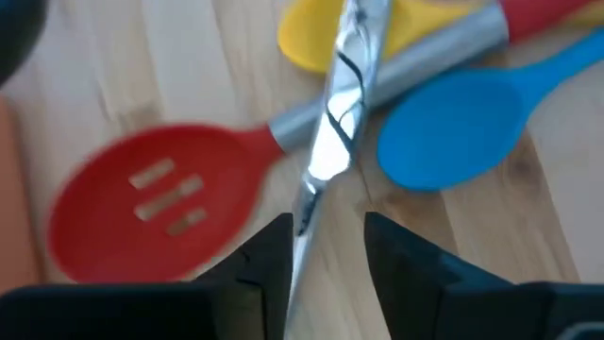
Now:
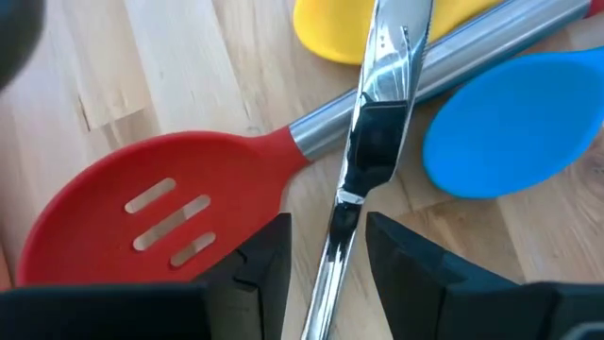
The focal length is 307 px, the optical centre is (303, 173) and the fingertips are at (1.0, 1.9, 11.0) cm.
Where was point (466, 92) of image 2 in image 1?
[413, 99]
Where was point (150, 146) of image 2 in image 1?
[153, 134]
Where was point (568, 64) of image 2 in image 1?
[494, 81]
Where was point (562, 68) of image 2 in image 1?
[489, 84]
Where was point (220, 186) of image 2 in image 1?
[211, 171]
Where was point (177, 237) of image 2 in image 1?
[174, 211]
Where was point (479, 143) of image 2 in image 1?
[424, 142]
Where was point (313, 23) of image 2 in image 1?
[294, 39]
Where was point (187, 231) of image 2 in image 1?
[182, 207]
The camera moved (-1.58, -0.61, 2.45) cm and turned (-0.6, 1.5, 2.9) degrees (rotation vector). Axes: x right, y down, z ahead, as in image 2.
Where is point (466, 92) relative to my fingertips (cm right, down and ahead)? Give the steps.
Match in image 1: (413, 99)
Lens distortion: small
Corrected for the turn = (413, 99) rotated by (0.6, -1.5, -2.9) degrees = (400, 91)
Shift in x = 400 - 466 = -66 px
Pixels from centre = 400 - 303 = 97 px
Depth = (focal length * move right - pixels from centre * move ahead) / shift = (307 * (-1.58) - 97 * 2.45) / (-66) = (-485.06 - 237.65) / (-66) = -722.71 / (-66) = 11.0 cm
Right of the camera = (x - centre x) * depth / focal length = (466 - 303) * 11.0 / 307 = 5.8 cm
Down from the camera = (y - centre y) * depth / focal length = (92 - 173) * 11.0 / 307 = -2.9 cm
From the fingertips = (right, down, depth) - fingertips = (5.8, -2.9, 11.0) - (1.0, 1.9, 11.0) = (4.8, -4.8, 0.0) cm
If I closed now, would that point be between the fingertips? no
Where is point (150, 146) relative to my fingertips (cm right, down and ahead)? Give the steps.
Match in image 1: (153, 134)
Lens distortion: small
Corrected for the turn = (153, 134) rotated by (0.6, -1.5, -2.9) degrees = (141, 138)
Shift in x = 141 - 150 = -9 px, too small to triangulate
Depth by eye: about 11.2 cm
Right of the camera = (x - centre x) * depth / focal length = (150 - 303) * 11.2 / 307 = -5.6 cm
Down from the camera = (y - centre y) * depth / focal length = (146 - 173) * 11.2 / 307 = -1.0 cm
From the fingertips = (right, down, depth) - fingertips = (-5.6, -1.0, 11.2) - (1.0, 1.9, 11.0) = (-6.6, -2.9, 0.2) cm
If I closed now, would that point be between the fingertips? no
